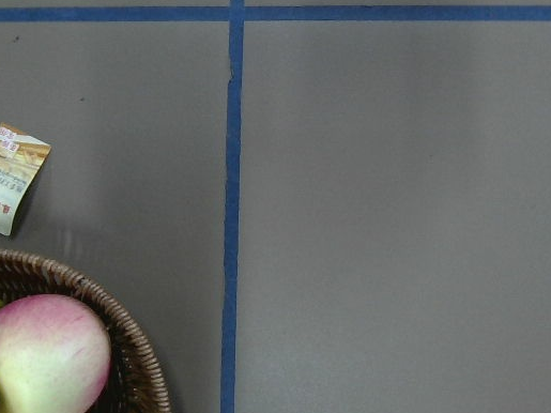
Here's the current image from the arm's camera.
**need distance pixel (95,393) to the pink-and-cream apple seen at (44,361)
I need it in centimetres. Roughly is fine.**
Approximately 4cm

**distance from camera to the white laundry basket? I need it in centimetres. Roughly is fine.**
I don't see a white laundry basket.

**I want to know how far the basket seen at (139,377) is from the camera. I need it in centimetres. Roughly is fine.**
Approximately 33cm

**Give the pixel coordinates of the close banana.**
I can't tell, because I don't see any close banana.

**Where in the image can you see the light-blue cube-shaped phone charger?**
The camera can't see the light-blue cube-shaped phone charger from here.

